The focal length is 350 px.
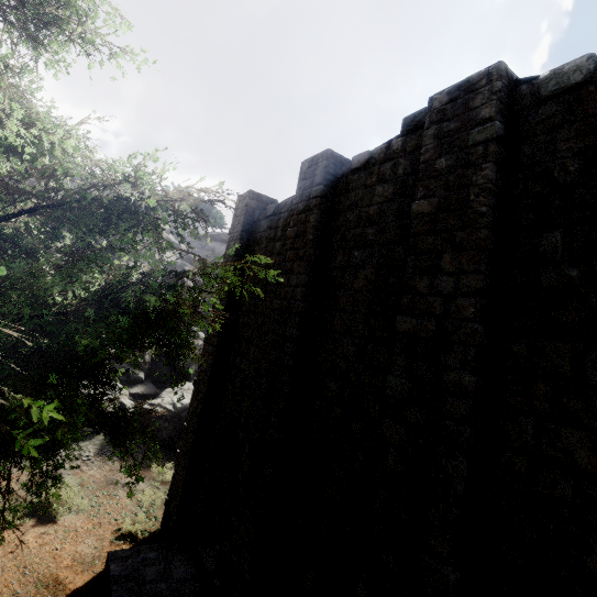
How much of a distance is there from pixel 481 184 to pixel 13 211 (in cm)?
626

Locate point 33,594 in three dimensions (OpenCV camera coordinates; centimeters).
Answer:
(-677, 746, 917)

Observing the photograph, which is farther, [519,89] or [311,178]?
[311,178]

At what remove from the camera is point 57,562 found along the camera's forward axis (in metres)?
10.3

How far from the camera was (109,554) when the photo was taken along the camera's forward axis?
10445mm

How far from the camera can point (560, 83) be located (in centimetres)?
483

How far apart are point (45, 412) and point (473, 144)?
6.08 metres

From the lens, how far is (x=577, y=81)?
4.65m

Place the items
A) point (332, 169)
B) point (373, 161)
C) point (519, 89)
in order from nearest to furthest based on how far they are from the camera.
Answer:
point (519, 89) < point (373, 161) < point (332, 169)

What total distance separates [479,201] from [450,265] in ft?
3.24

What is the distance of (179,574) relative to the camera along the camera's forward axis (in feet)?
34.0

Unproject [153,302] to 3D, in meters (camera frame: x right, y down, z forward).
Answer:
(-1.52, 0.03, 3.61)

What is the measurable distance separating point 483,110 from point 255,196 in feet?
29.9

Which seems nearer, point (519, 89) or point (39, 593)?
point (519, 89)

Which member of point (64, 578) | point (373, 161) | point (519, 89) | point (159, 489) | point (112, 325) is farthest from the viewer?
point (159, 489)

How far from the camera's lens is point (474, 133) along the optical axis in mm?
5333

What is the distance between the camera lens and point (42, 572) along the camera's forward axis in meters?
9.83

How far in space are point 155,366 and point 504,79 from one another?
24.5 m

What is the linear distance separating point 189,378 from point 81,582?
15100mm

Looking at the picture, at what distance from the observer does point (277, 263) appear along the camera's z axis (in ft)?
35.0

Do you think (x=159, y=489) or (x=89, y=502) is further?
(x=159, y=489)

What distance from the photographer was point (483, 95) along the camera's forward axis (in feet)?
17.6

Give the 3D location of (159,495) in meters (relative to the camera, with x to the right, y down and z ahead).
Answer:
(-5.64, 7.86, 14.52)
